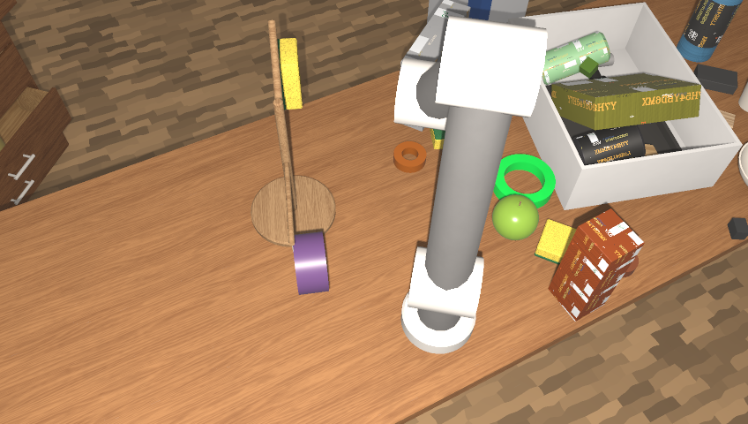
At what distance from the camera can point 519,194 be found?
1.203m

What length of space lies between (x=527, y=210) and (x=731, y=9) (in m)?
0.654

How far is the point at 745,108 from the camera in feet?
4.472

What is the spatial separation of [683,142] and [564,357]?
2.978ft

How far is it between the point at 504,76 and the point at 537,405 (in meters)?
1.497

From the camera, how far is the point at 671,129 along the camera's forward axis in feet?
4.366

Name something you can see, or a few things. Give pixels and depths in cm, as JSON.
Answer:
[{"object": "block", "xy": [588, 67], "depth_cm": 128.8}, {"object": "box", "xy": [626, 101], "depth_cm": 112.7}]

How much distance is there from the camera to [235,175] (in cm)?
124.8

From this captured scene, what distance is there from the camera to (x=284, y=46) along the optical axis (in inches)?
43.83

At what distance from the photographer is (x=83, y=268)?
3.698 ft

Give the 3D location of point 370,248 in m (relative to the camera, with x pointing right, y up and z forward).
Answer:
(-0.007, -0.065, 1.159)

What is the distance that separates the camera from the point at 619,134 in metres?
1.158

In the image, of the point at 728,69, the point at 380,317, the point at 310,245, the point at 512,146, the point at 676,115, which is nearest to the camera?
the point at 310,245

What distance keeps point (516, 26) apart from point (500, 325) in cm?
56.3

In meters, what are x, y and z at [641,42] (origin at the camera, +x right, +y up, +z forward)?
(0.571, 0.360, 1.401)

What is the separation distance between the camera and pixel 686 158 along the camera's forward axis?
115.4 centimetres

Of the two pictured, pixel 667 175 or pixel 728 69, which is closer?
pixel 667 175

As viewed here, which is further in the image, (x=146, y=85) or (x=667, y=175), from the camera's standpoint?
(x=146, y=85)
